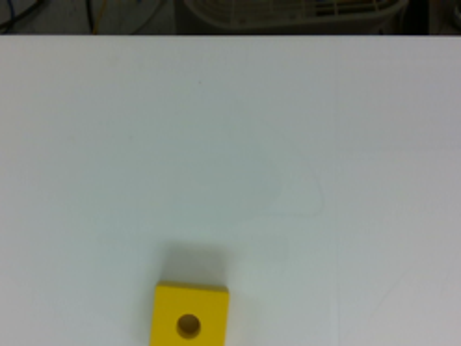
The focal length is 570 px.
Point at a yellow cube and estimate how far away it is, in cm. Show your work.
Location: (188, 332)
Opposite edges: (153, 320), (226, 327)
Span in the image = √((226 − 153)² + (327 − 320)²) = 73 px
Physical span ≈ 4.7 cm
Distance from the camera = focal length × physical span / span in the image = 570 × 4.7 / 73 = 36.7 cm
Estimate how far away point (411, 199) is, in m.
0.39
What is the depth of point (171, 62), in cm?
39.4
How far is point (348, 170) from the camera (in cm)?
39.4
